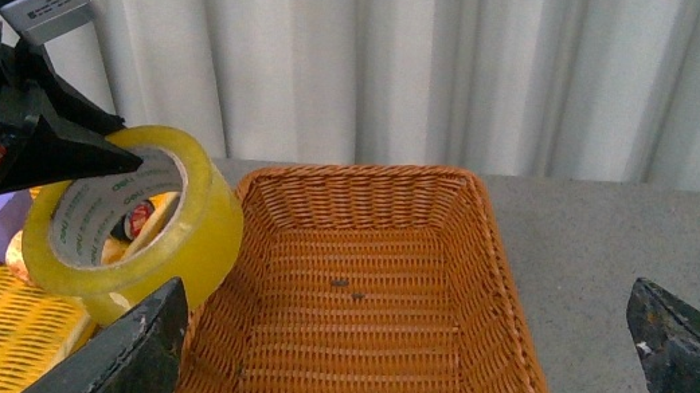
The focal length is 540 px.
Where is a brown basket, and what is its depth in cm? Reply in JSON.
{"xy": [359, 353], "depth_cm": 42.4}
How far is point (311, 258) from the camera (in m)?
0.53
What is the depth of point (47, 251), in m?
0.28
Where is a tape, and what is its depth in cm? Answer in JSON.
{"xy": [73, 217], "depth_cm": 31.3}
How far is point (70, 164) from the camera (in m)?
0.28
